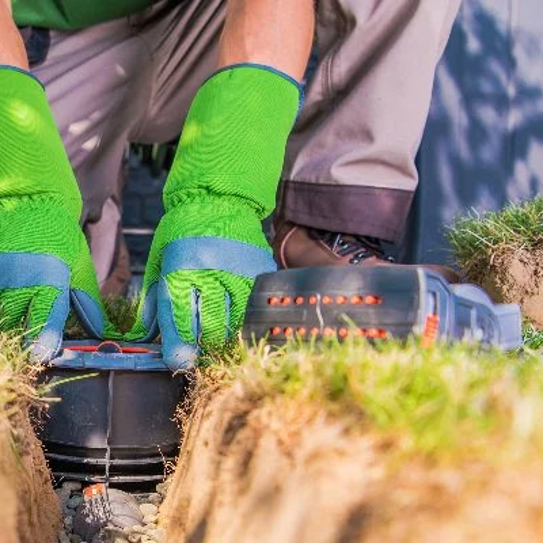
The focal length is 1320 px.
The black power tool — depth? Answer in feet. Answer in JSON.
Answer:
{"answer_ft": 3.2}
Identify whichever of point (364, 239) and the green glove at (216, 211) lies farther from the camera. Answer in JSON.
Answer:
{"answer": "point (364, 239)"}
Could you figure out which of point (25, 321) and point (72, 118) is farther away? Answer in JSON.
Answer:
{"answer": "point (72, 118)"}
